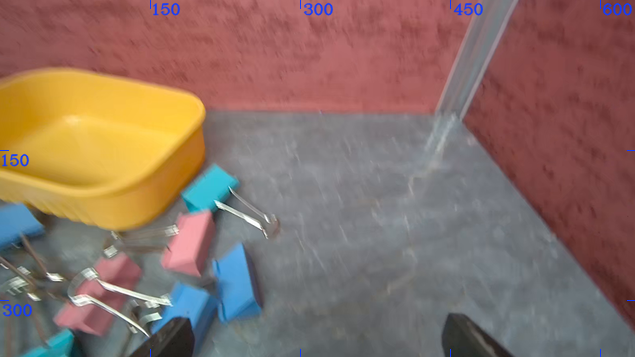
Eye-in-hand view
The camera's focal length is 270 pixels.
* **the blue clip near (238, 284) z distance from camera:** 225 mm
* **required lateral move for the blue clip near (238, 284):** left
